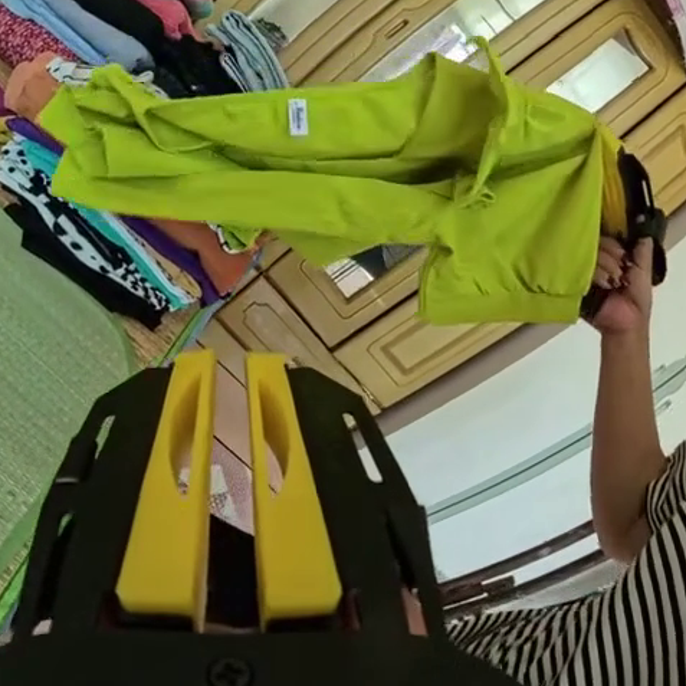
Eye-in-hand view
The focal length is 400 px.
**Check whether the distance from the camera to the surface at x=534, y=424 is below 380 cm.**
Yes.

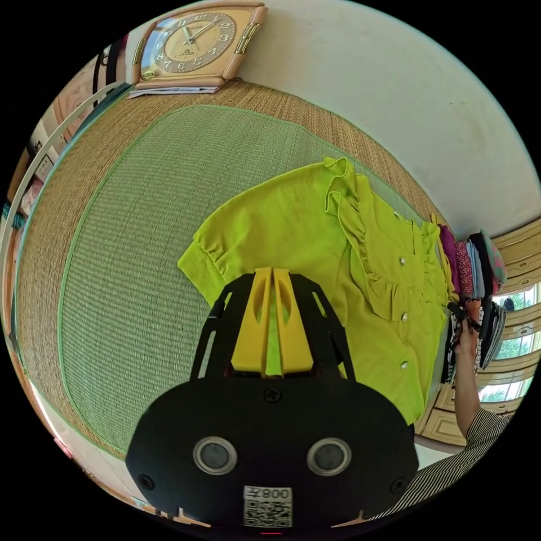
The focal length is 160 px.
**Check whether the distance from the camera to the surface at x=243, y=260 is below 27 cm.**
Yes.

